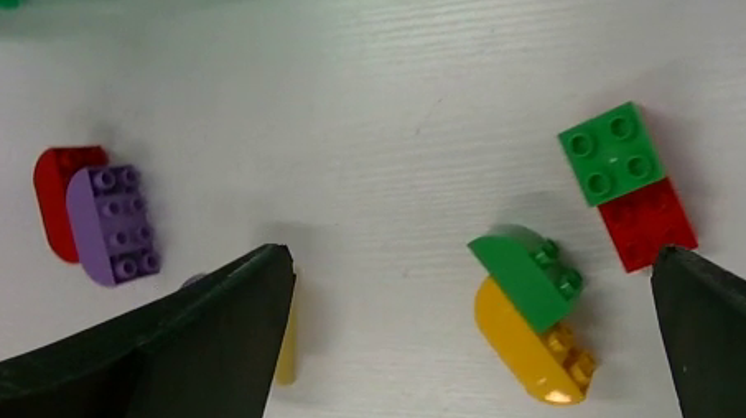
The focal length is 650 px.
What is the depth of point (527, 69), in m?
0.290
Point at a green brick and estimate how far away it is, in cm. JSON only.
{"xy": [611, 153], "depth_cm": 24.4}
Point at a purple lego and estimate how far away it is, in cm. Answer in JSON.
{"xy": [102, 199], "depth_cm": 33.4}
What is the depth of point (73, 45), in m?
0.366
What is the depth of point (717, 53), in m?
0.266
